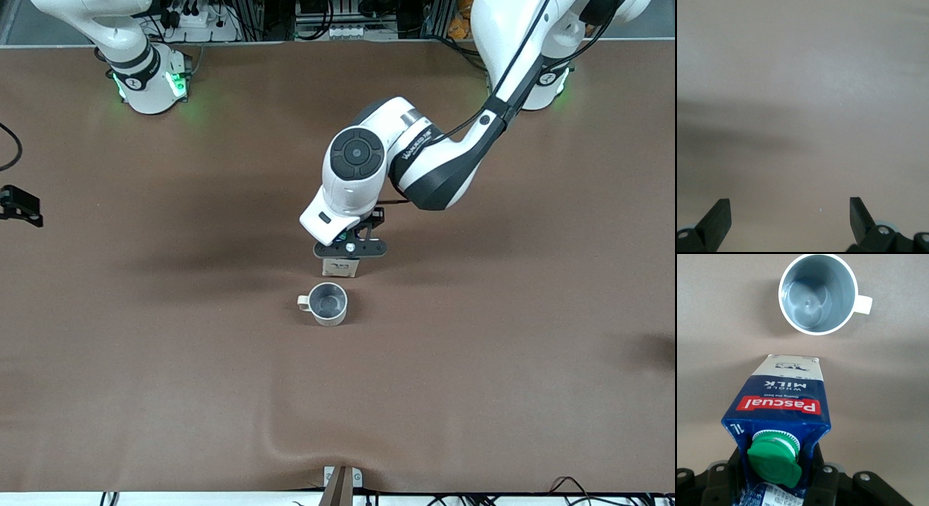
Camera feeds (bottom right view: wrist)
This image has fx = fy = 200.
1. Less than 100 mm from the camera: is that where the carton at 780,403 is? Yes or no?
No
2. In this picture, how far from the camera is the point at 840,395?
34.8 cm
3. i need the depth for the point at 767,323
30.6 cm
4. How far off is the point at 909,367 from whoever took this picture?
34.6 cm
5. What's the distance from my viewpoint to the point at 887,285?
30.8 cm
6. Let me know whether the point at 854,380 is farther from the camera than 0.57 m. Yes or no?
No
